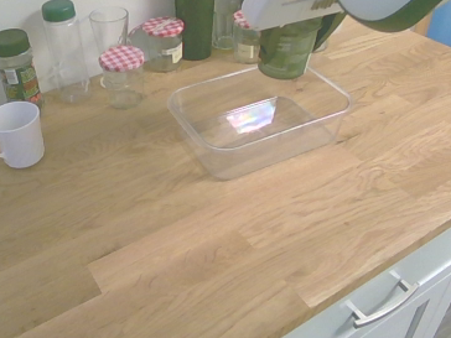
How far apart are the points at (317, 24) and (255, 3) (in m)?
0.161
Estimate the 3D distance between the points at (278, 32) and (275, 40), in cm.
1.6
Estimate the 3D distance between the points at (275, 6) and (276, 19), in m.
0.026
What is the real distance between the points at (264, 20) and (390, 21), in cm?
19.5
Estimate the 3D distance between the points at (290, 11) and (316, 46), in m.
0.136
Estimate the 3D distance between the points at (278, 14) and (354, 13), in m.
0.167
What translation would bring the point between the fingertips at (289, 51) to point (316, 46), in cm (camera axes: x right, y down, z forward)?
3.7, -0.6, -0.7
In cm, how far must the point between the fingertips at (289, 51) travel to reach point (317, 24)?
5.3
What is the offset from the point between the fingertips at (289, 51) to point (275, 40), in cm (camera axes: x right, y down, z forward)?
-3.5, -0.5, -6.2
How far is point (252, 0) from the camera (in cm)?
56.9
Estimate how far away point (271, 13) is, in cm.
57.2
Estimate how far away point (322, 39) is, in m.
0.685
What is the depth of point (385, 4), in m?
0.390
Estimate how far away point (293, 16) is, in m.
0.594
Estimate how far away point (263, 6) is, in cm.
55.6
